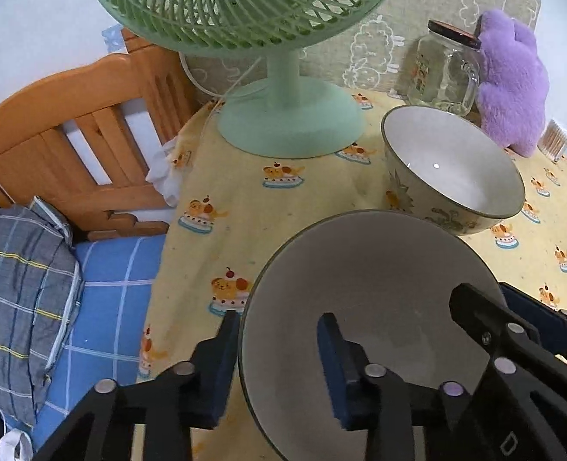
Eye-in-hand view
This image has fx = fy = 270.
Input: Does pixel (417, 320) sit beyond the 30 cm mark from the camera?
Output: No.
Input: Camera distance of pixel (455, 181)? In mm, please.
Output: Around 204 mm.
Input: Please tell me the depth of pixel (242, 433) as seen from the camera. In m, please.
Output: Around 0.122 m.
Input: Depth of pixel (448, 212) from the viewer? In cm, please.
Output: Pixel (448, 212) sits about 14.3 cm away.
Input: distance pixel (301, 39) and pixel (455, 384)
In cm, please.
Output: They're about 21.1 cm apart.
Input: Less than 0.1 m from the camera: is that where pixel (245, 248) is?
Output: No.
